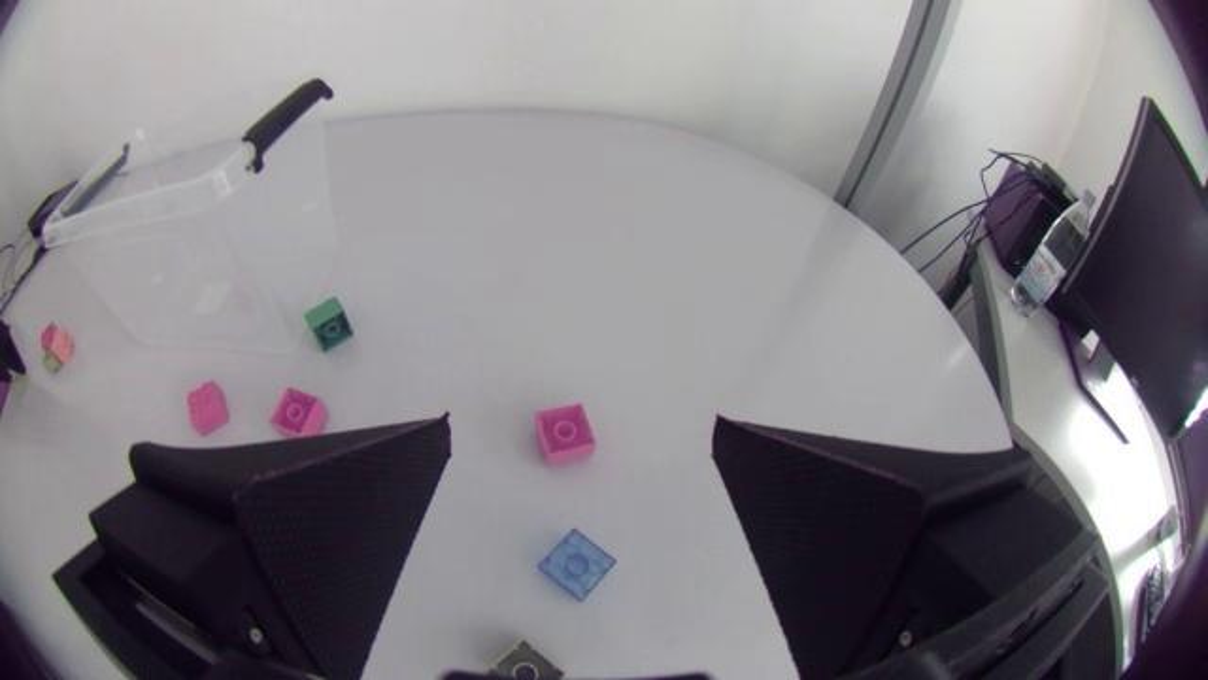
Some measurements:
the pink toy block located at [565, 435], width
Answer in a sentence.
To fit around the pink toy block located at [565, 435], the fingers should spread 0.034 m.
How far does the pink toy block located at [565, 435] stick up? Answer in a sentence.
In this pose, the height of the pink toy block located at [565, 435] is 0.021 m.
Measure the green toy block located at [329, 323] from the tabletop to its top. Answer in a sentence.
As it sits, the green toy block located at [329, 323] is 0.030 m tall.
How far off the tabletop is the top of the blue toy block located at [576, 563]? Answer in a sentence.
Measured up from the tabletop, the highest point of the blue toy block located at [576, 563] is at 0.023 m.
